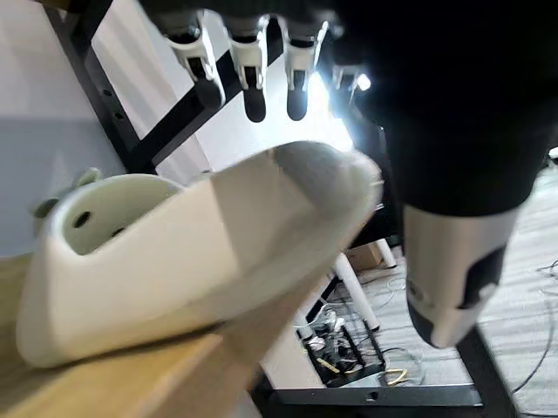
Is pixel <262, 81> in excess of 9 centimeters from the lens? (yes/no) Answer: yes
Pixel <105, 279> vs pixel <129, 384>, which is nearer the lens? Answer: pixel <129, 384>
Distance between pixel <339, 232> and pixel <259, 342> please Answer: 4.5 centimeters
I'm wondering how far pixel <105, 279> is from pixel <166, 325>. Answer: 3.0 centimeters
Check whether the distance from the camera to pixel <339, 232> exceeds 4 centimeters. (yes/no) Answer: yes
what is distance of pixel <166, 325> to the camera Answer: 7.6 centimeters
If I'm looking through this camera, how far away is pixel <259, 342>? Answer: 8.4 centimeters
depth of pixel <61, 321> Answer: 8.4 centimeters
